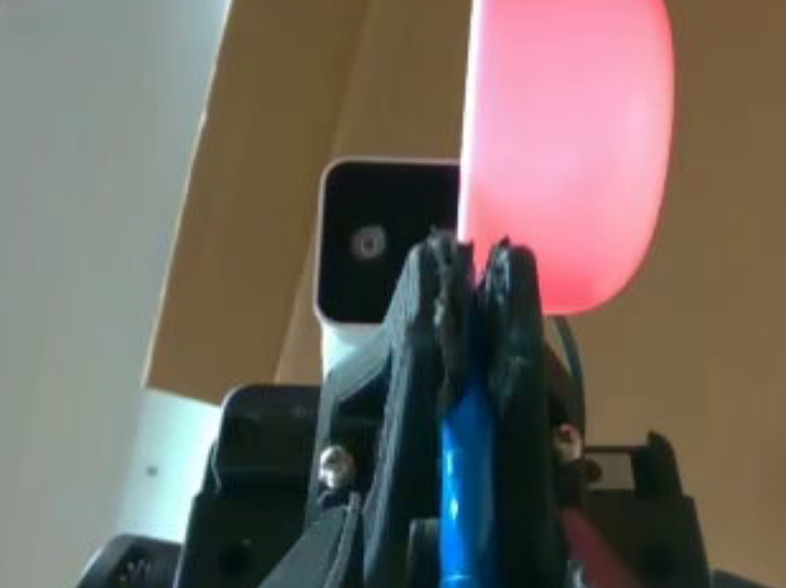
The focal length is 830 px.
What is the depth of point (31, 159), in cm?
211.1
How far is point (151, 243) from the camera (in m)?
2.135
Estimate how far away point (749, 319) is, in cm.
80.6
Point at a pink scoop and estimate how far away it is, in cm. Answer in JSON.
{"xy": [568, 105], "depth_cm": 12.2}
